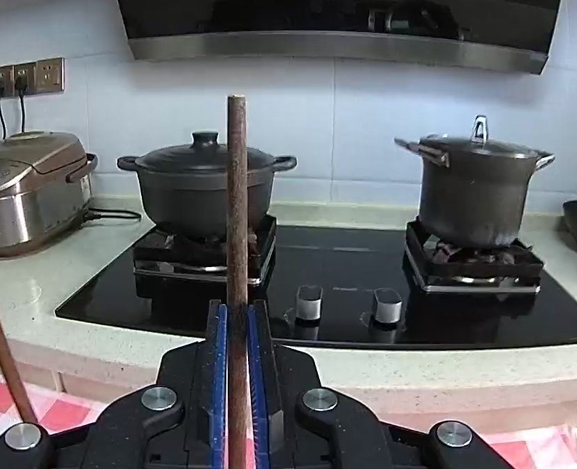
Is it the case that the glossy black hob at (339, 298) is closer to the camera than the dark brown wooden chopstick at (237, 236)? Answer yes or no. no
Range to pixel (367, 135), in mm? About 946 mm.
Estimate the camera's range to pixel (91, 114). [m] Its depth is about 0.972 m.
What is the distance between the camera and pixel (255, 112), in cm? Maybe 94.7 cm.
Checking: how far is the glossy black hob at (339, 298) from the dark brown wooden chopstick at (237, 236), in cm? They're about 50.4 cm apart.
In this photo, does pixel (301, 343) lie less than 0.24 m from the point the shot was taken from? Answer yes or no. no
